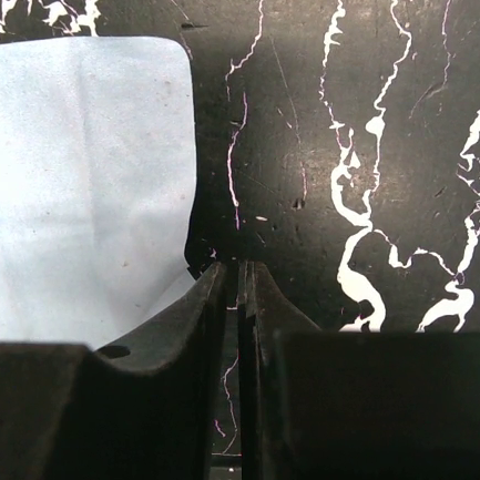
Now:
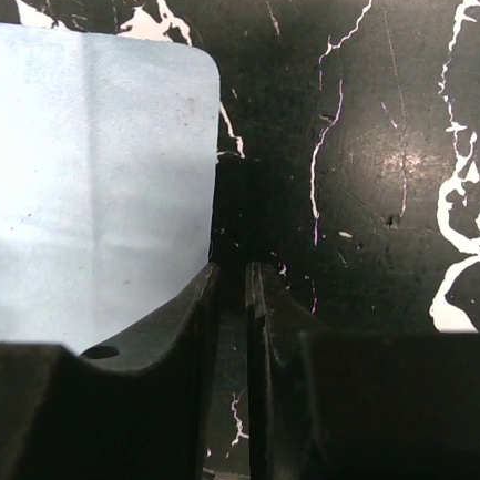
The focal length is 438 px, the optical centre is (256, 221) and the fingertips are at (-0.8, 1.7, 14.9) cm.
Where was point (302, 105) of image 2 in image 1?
[215, 114]
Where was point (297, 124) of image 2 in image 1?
[213, 130]
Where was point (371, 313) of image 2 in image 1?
[291, 284]
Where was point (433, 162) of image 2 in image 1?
[323, 153]
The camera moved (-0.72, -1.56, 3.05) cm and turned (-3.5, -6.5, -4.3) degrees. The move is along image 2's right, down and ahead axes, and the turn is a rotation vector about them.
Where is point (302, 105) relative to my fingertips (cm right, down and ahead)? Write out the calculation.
In image 1: (215, 114)
Lens distortion: small
With the camera's turn undone = (215, 114) rotated by (3.5, 6.5, 4.3) degrees = (274, 85)
Shift in x = 274 - 302 = -28 px
Pixels from centre = 274 - 256 = 18 px
Depth = (focal length * move right - pixels from centre * move ahead) / shift = (438 * (-0.72) - 18 * 3.05) / (-28) = (-315.36 - 54.9) / (-28) = -370.26 / (-28) = 13.2 cm
Right of the camera = (x - centre x) * depth / focal length = (302 - 256) * 13.2 / 438 = 1.4 cm
Down from the camera = (y - centre y) * depth / focal length = (105 - 221) * 13.2 / 438 = -3.5 cm
From the fingertips = (right, down, depth) - fingertips = (1.4, -3.5, 13.2) - (-0.8, 1.7, 14.9) = (2.2, -5.2, -1.7) cm
Between the fingers? no
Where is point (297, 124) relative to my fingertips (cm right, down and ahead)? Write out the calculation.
In image 1: (213, 130)
Lens distortion: small
With the camera's turn undone = (213, 130) rotated by (3.5, 6.5, 4.3) degrees = (271, 101)
Shift in x = 271 - 297 = -26 px
Pixels from centre = 271 - 256 = 15 px
Depth = (focal length * move right - pixels from centre * move ahead) / shift = (438 * (-0.72) - 15 * 3.05) / (-26) = (-315.36 - 45.75) / (-26) = -361.11 / (-26) = 13.9 cm
Right of the camera = (x - centre x) * depth / focal length = (297 - 256) * 13.9 / 438 = 1.3 cm
Down from the camera = (y - centre y) * depth / focal length = (124 - 221) * 13.9 / 438 = -3.1 cm
From the fingertips = (right, down, depth) - fingertips = (1.3, -3.1, 13.9) - (-0.8, 1.7, 14.9) = (2.1, -4.8, -1.0) cm
Between the fingers? no
